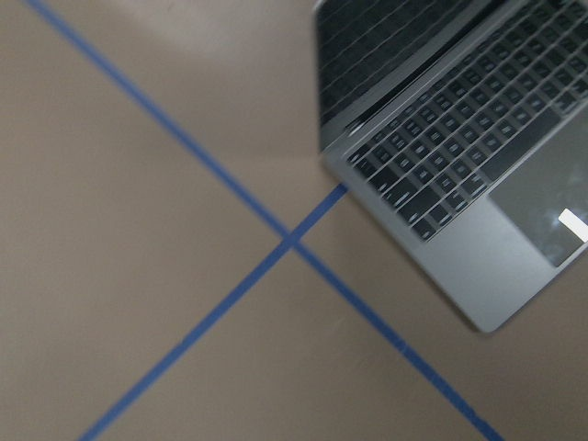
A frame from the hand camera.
<question>Compute the norm of the vector from pixel (220, 231) to pixel (183, 197). [cm] Tell me briefly.</question>
<answer>My estimate is 5 cm.</answer>
<question>Compute the norm of the vector from pixel (125, 288) to pixel (150, 149). [cm] Tell me briefly.</question>
<answer>My estimate is 14 cm.</answer>
<question>Compute the norm of the vector from pixel (585, 152) to pixel (131, 99). [cm] Tell me briefly.</question>
<answer>My estimate is 44 cm.</answer>
<question>I want to know how far pixel (150, 149) is from the camera. [cm] Tell me briefly.</question>
<answer>Roughly 42 cm.</answer>
<question>What's the depth of pixel (147, 319) in this frame (cm)? Tell me briefly.</question>
<answer>Pixel (147, 319) sits about 39 cm away.</answer>
<question>In this picture, how far from the camera is pixel (125, 288) (cm)? Tell me briefly.</question>
<answer>Depth: 40 cm.</answer>
<question>depth from camera for pixel (183, 197)
[cm] Tell me briefly.</question>
<answer>Depth: 41 cm.</answer>
<question>Looking at this photo, what's the depth of pixel (585, 152) (cm)? Tell me briefly.</question>
<answer>Roughly 39 cm from the viewpoint.</answer>
